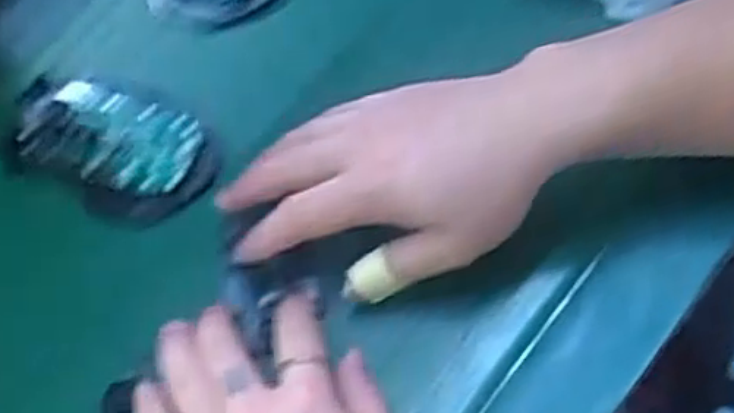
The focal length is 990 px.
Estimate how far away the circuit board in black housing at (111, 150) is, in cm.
53.2
